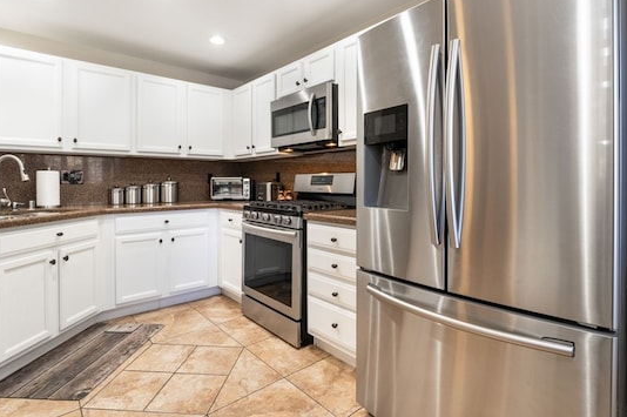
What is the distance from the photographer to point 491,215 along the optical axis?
1087 mm

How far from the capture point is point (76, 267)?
240 cm

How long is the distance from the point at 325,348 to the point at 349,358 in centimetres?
23

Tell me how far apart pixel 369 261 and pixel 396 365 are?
447 mm

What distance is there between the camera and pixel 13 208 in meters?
2.67

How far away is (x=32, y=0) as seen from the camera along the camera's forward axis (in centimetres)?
226

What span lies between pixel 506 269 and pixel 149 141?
320 centimetres

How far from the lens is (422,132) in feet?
4.13

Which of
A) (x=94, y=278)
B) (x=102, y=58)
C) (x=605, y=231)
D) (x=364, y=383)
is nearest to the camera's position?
(x=605, y=231)

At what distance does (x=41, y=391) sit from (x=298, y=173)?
242 centimetres

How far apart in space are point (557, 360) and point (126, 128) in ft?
11.3

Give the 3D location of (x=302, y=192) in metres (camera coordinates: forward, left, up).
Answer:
(3.04, 0.11, 0.16)

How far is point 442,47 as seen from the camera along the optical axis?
118 cm

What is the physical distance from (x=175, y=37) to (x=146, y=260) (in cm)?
201

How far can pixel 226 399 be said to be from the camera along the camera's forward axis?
5.76 ft

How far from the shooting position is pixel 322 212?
7.23ft

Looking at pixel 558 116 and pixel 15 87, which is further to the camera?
pixel 15 87

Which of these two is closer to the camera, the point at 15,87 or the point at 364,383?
the point at 364,383

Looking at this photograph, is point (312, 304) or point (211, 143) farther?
point (211, 143)

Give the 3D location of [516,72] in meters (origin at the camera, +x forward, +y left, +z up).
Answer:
(1.02, -0.64, 0.43)

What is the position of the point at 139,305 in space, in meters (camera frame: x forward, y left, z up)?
(2.96, 1.57, -0.87)

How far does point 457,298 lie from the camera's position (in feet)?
3.92

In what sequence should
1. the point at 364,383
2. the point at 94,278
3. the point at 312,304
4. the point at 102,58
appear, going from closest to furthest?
the point at 364,383, the point at 312,304, the point at 94,278, the point at 102,58
